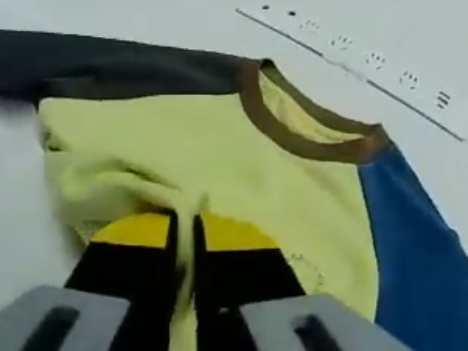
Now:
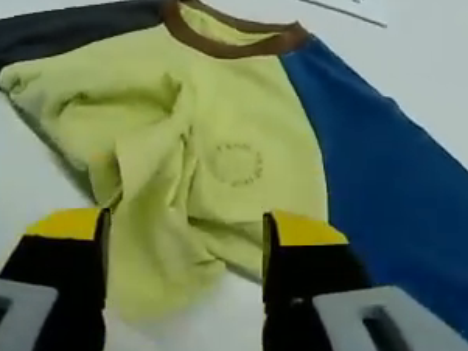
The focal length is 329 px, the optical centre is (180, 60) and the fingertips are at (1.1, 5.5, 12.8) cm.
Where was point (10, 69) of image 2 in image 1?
[53, 101]
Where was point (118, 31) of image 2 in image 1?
[187, 90]
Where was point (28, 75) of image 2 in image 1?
[71, 117]
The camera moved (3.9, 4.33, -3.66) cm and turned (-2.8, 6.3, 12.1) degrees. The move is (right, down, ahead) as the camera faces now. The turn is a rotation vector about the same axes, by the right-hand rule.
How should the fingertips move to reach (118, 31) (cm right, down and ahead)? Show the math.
In image 1: (187, 90)
Lens distortion: small
With the camera's turn undone = (187, 90) rotated by (2.8, -6.3, -12.1) degrees = (155, 76)
Shift in y = 76 − 31 = 45 px
Pixels from centre = 76 − 60 = 16 px
Depth = (focal length × move down − pixels from centre × move ahead) / shift = (329 × 4.33 − 16 × (-3.66)) / 45 = (1424.57 − (-58.56)) / 45 = 1483.13 / 45 = 33.0 cm
Right of the camera = (x − centre x) × depth / focal length = (118 − 180) × 33.0 / 329 = -6.2 cm
Down from the camera = (y − centre y) × depth / focal length = (31 − 60) × 33.0 / 329 = -2.9 cm
Offset = (right, down, depth) − fingertips = (-6.2, -2.9, 33.0) − (1.1, 5.5, 12.8) = (-7.3, -8.4, 20.2) cm
Is that point where the fingertips would close? no
